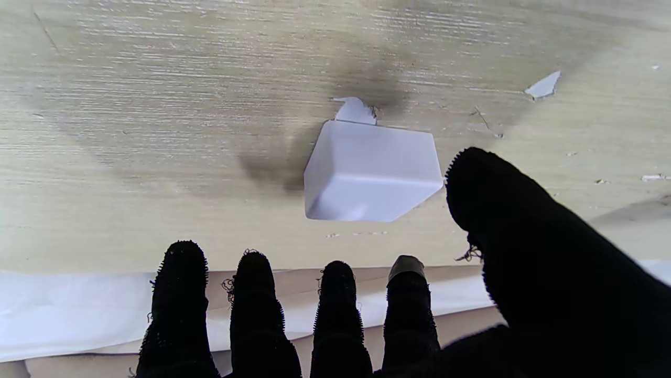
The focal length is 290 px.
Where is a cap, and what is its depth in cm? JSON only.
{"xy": [369, 171], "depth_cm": 12.7}
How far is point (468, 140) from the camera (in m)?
0.15
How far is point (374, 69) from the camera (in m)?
0.11
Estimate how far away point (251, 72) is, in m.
0.11
